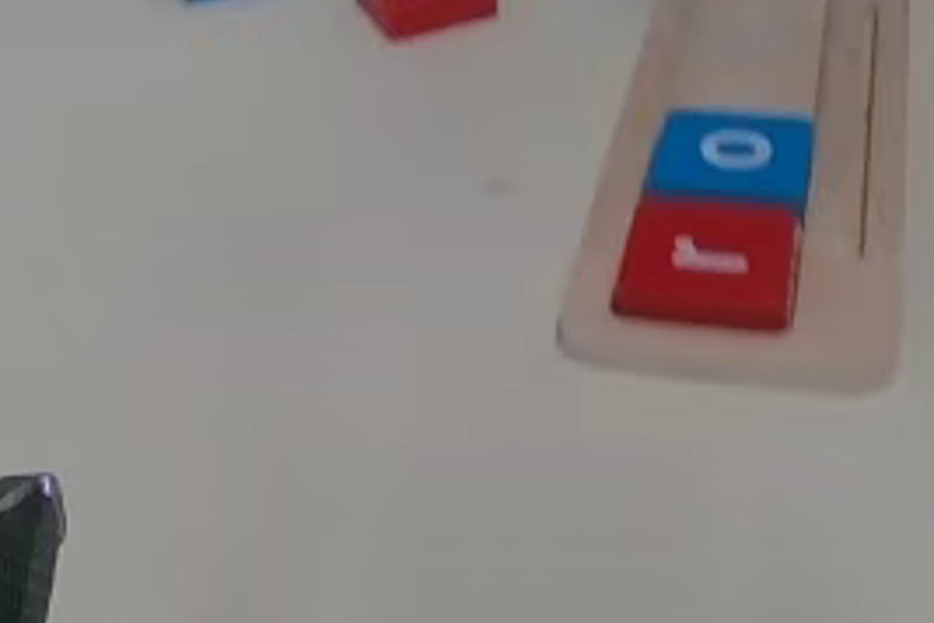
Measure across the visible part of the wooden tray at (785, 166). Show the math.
Physical size ≈ 6.8 cm
Opposite edges: (610, 148), (903, 179)
Apparent size = √((903 - 610)² + (179 - 148)²) = 295 px
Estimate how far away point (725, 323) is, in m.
0.280
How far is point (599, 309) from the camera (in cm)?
29.3
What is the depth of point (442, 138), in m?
0.354
